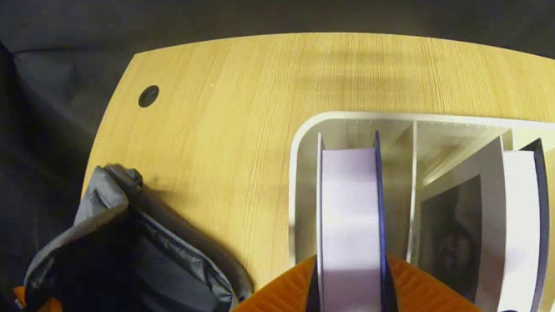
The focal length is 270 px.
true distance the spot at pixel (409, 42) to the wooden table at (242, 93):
0.310 m
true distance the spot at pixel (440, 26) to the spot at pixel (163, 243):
0.588 m
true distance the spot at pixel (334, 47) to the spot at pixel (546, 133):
0.370 m
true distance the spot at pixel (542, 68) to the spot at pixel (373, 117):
0.478 m
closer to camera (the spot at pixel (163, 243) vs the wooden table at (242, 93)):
The spot at pixel (163, 243)
